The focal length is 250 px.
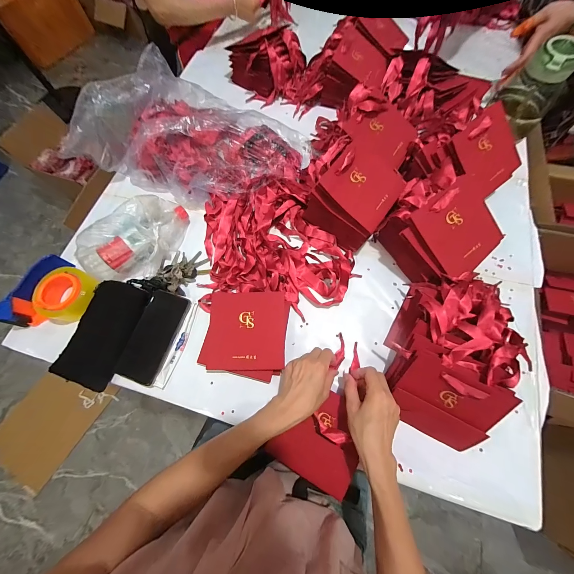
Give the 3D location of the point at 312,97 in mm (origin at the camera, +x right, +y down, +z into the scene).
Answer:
(69, -505, 664)

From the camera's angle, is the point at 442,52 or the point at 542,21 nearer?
the point at 542,21

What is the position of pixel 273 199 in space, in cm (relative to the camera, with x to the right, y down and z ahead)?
(-3.1, -19.9, 56.4)

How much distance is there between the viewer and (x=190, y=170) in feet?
1.810

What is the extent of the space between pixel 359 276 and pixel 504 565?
51.79 inches

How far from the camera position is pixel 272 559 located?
25.9 cm

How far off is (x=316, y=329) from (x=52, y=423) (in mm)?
1850

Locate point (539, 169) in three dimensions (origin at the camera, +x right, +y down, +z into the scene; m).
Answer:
(0.639, -0.298, 0.630)

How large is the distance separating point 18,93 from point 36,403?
2016 mm

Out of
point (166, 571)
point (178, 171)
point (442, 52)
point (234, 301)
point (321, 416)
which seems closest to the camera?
point (166, 571)

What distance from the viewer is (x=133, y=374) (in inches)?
19.49

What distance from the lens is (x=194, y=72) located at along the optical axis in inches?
28.40

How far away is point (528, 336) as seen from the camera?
46.0cm

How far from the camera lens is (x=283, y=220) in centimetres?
55.4

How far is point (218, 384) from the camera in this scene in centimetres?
45.9

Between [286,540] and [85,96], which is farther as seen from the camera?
[85,96]

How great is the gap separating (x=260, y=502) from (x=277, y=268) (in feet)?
1.167

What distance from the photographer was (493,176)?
498 millimetres

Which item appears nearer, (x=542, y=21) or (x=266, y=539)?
(x=266, y=539)

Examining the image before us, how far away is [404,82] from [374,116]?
0.714ft

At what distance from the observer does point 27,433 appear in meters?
1.350

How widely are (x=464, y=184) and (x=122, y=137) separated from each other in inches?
28.24

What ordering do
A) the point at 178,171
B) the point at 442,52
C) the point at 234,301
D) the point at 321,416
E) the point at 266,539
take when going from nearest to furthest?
1. the point at 266,539
2. the point at 321,416
3. the point at 234,301
4. the point at 178,171
5. the point at 442,52
